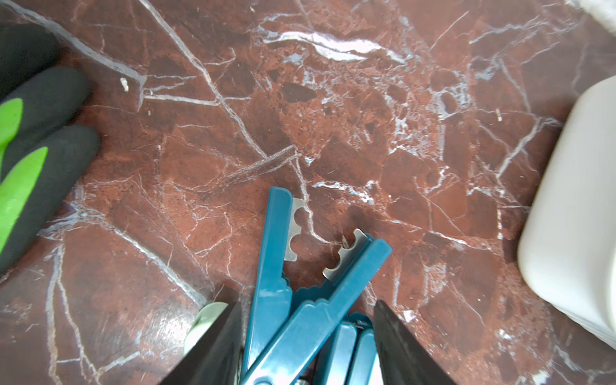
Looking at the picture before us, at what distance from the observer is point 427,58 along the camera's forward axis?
7.77 inches

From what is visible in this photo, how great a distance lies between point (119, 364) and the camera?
14.6cm

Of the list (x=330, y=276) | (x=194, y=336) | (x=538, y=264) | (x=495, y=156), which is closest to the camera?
(x=194, y=336)

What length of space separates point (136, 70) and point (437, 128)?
0.246m

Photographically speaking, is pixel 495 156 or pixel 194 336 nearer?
pixel 194 336

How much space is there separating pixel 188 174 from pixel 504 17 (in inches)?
12.88

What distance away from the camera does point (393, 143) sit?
19.0 cm

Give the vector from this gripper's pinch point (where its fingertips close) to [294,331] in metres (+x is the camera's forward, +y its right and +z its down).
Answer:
(0.049, -0.009, 0.037)

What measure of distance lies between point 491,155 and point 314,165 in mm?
179

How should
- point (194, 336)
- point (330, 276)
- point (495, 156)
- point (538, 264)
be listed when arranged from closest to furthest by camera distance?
1. point (194, 336)
2. point (330, 276)
3. point (538, 264)
4. point (495, 156)

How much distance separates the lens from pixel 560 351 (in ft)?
0.750

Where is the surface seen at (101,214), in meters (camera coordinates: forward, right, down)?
(0.145, -0.138, 0.015)

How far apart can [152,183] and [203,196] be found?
0.113ft

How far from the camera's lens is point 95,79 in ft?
0.474

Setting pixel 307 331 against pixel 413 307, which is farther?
pixel 413 307

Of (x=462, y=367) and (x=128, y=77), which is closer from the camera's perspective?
(x=128, y=77)

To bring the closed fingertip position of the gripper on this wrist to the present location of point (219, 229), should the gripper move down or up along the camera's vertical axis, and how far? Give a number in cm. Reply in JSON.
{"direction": "up", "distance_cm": 2.4}

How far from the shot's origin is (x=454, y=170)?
0.665ft

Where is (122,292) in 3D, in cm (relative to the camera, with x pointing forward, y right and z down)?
(14.7, -12.6, 6.5)

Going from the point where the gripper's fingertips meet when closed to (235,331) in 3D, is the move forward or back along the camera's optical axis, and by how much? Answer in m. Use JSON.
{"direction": "back", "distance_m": 0.018}

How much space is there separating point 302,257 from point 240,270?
0.159 feet

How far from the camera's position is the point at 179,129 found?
0.155 m

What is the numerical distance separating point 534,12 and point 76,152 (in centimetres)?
41.6

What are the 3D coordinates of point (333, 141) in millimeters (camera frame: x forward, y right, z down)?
(179, 22, -39)

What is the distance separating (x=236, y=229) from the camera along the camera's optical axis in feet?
0.532

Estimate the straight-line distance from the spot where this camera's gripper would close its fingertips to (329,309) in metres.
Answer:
0.062

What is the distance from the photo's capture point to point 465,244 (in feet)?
0.672
